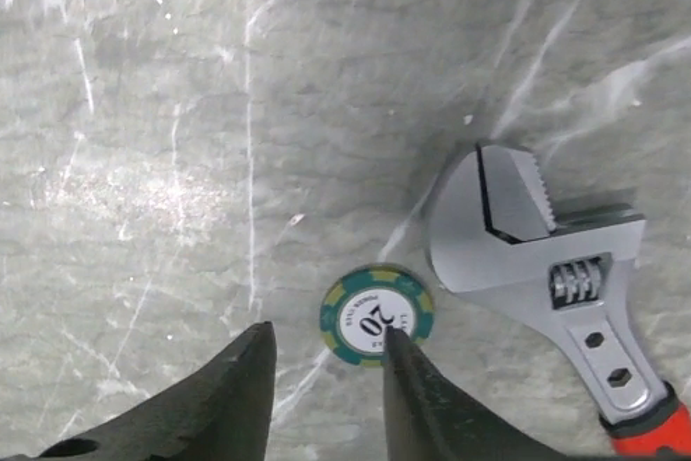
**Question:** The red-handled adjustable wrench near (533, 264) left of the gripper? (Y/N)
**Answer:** N

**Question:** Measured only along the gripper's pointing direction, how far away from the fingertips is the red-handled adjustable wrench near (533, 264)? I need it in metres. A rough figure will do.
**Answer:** About 0.04 metres.

